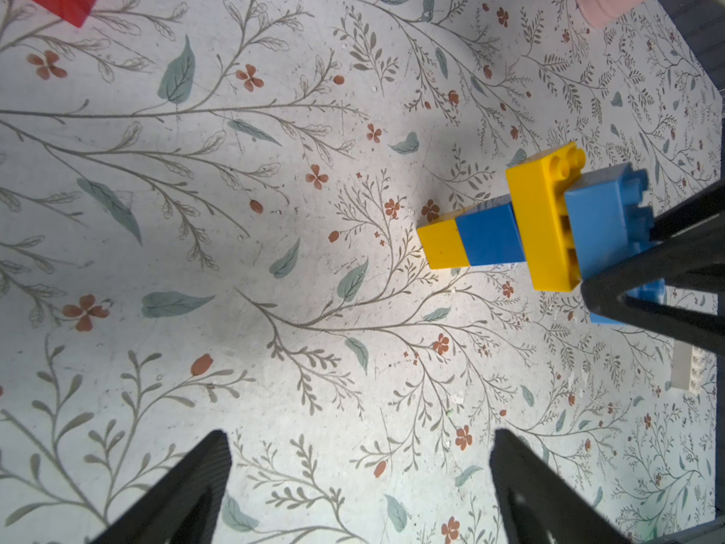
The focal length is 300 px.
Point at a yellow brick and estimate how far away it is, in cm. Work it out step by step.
Location: (544, 176)
Endpoints: (541, 289), (546, 151)
Apparent span = sqrt((546 - 541)^2 + (289 - 151)^2) = 138 px
True span: about 6.0 cm
Distance = focal length * true span / apparent span = 300 * 6.0 / 138 = 13.0 cm
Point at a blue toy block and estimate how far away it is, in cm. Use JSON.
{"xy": [486, 223], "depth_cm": 16.5}
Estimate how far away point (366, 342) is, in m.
0.204
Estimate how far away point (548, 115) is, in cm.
31.2
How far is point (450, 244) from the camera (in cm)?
19.7
